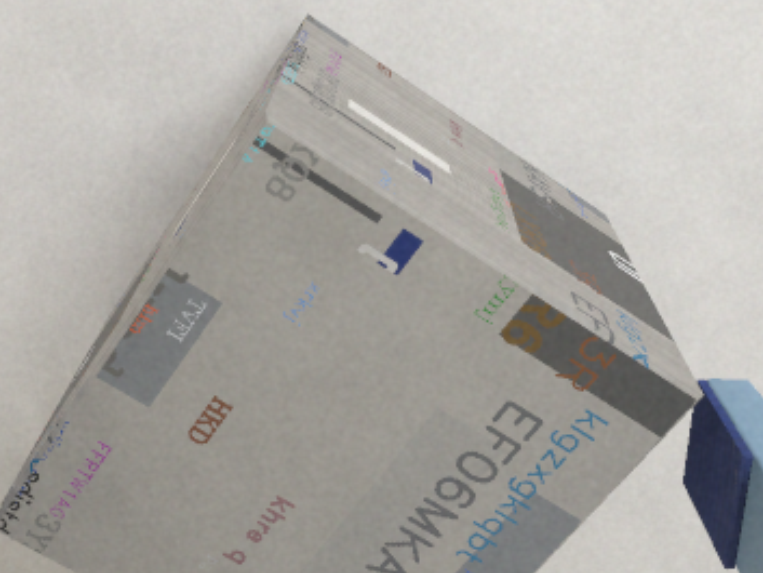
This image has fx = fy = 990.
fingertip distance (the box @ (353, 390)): 2 cm
